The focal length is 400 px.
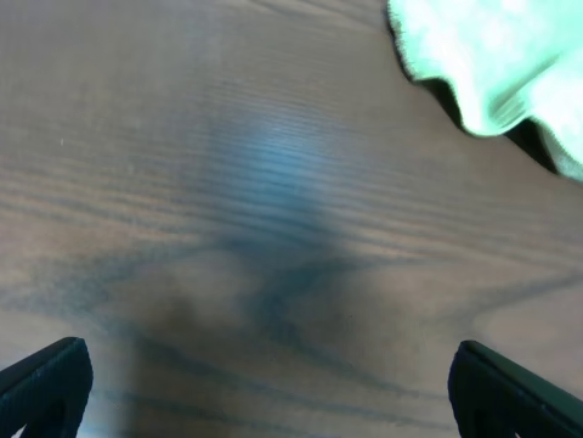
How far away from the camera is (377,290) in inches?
8.65

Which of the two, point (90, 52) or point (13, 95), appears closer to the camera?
point (13, 95)

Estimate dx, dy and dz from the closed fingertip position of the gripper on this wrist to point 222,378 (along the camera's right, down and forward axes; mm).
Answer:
(-25, 41, 88)

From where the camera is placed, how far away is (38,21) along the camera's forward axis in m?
0.23

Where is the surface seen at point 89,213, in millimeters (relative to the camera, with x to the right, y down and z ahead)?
(-104, -3, 196)

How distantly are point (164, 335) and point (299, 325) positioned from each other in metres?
0.07

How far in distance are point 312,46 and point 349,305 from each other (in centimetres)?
18.2

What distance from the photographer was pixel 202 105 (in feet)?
0.78

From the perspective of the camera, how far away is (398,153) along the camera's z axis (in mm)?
261

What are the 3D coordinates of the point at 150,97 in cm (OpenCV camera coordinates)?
(-8.5, -7.3, 23.1)

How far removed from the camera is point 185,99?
237 millimetres

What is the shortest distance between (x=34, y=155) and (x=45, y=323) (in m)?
0.09

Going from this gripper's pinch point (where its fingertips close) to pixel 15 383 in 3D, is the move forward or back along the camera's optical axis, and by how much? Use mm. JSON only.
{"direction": "back", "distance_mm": 29}

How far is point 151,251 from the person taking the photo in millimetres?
197

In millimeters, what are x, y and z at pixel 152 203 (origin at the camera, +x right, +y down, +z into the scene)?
(-75, -8, 206)

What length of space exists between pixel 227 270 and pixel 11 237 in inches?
4.19

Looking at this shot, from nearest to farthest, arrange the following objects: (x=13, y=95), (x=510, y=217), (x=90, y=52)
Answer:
(x=13, y=95) < (x=90, y=52) < (x=510, y=217)

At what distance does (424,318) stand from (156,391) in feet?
0.47

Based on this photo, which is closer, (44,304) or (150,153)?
(44,304)

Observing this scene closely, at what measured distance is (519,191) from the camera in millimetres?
274

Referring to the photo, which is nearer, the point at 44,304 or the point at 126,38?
the point at 44,304

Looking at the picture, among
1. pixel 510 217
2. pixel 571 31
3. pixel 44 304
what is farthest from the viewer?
pixel 571 31

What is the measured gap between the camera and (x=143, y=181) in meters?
0.21

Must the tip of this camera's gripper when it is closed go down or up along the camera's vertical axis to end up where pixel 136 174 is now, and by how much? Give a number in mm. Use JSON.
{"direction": "up", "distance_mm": 58}

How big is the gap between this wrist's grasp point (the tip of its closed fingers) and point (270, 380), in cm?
10.2

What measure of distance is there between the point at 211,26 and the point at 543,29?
0.29 m

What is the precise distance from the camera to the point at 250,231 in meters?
0.21
